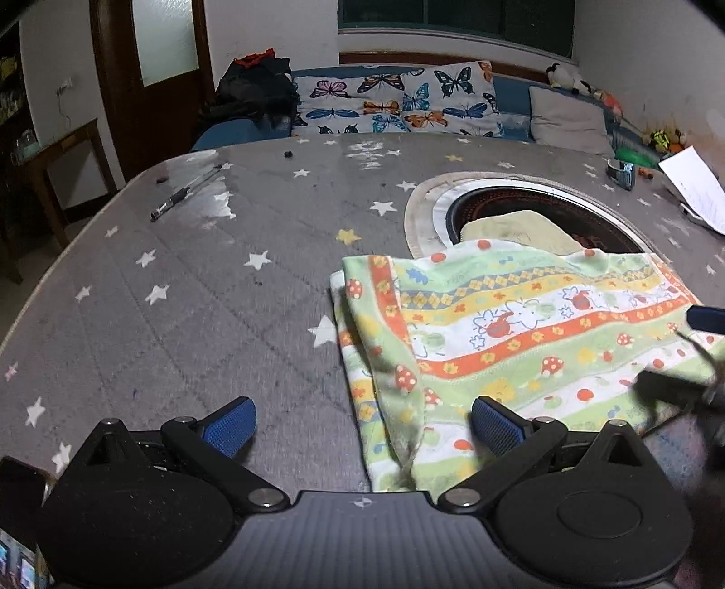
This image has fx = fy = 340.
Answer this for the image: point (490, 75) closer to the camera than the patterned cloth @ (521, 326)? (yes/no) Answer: No
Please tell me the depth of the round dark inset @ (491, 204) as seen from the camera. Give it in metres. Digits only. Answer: 0.34
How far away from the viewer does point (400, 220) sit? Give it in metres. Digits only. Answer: 0.30
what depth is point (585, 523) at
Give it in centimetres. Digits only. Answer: 4
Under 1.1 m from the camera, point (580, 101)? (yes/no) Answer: No
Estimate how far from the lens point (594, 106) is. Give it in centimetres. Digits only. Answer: 152
